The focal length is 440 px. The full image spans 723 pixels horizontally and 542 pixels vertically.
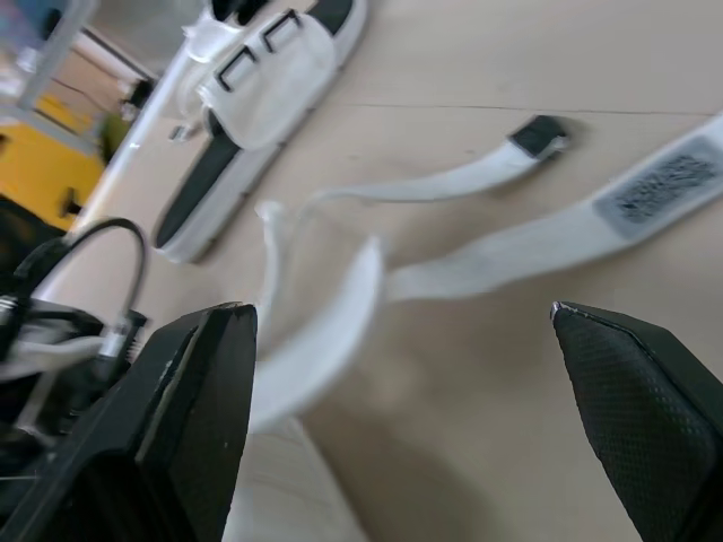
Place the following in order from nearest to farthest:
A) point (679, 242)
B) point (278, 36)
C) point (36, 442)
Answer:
point (679, 242)
point (36, 442)
point (278, 36)

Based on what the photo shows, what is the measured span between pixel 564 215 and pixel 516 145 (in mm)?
44

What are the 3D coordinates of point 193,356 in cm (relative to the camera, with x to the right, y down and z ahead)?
(-2.6, 1.3, 6.8)

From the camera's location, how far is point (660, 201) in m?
0.144

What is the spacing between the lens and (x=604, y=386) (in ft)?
0.264

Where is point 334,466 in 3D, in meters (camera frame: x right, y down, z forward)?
(-0.011, 0.076, 0.174)

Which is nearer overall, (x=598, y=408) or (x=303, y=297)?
(x=598, y=408)

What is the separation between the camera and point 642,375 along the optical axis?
2.70 inches

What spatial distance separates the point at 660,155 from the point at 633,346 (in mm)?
111

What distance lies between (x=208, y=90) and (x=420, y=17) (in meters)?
0.159

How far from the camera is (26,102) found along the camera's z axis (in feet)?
3.176

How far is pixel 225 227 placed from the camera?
0.352 meters

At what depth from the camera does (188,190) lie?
373 mm

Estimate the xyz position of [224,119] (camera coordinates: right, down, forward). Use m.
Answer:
(-0.098, -0.110, 0.314)

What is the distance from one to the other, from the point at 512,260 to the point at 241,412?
12.1cm

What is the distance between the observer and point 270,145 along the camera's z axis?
33.3cm

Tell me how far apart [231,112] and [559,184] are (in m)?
0.236

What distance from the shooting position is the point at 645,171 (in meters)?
0.152

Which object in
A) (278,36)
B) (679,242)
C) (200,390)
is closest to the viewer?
(200,390)

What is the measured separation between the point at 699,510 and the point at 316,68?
0.327m

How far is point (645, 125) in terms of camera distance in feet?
0.523

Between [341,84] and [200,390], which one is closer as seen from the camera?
[200,390]

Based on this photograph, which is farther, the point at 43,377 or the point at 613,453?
the point at 43,377
